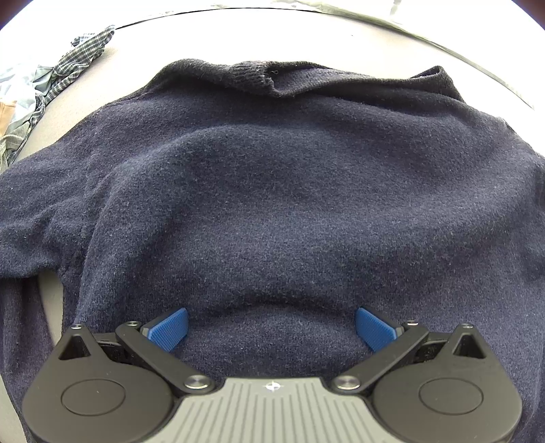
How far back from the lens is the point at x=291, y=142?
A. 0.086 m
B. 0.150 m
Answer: B
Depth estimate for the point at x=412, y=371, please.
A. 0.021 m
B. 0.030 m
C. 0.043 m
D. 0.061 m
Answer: D
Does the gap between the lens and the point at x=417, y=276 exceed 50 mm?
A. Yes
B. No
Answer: A
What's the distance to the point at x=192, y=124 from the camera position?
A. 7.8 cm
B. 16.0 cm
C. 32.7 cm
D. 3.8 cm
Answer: B
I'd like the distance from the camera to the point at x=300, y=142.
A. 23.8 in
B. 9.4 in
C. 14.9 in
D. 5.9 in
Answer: D
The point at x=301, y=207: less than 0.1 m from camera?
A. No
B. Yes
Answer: A
